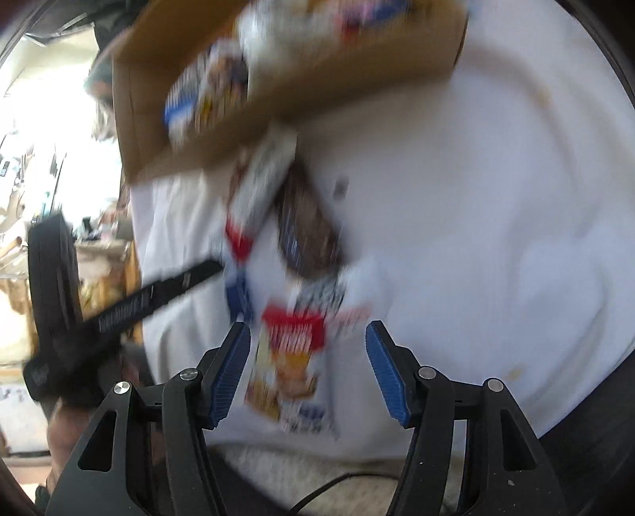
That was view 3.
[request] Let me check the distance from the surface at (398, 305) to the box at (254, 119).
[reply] approximately 14.9 cm
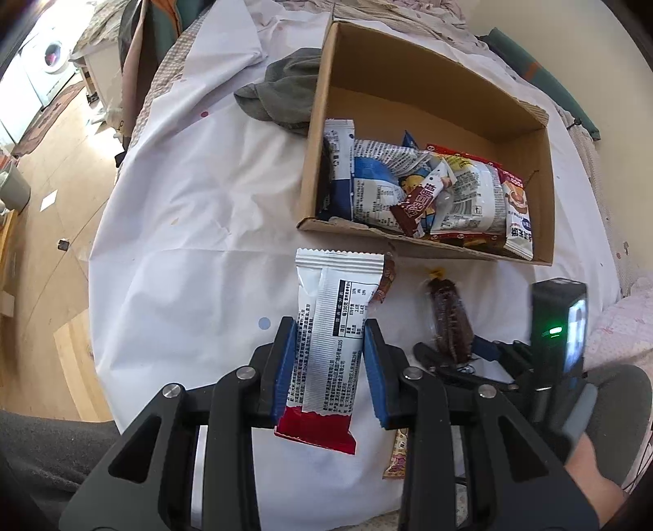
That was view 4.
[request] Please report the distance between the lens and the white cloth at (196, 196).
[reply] approximately 22.5 cm
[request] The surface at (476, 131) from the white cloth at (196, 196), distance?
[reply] approximately 36.5 cm
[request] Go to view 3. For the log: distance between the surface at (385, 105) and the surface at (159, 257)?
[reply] approximately 31.1 cm
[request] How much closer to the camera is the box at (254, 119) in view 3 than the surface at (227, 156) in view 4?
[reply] 10.5 cm
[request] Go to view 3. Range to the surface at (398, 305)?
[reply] approximately 13.1 cm
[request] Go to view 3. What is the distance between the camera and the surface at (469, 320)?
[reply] approximately 10.8 cm
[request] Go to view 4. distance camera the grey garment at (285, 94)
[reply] approximately 25.2 cm
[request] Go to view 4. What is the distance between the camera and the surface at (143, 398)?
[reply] approximately 14.6 cm
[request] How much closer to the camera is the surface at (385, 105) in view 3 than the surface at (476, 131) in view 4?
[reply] 14.1 cm
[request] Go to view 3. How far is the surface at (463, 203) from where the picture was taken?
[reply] approximately 11.1 cm
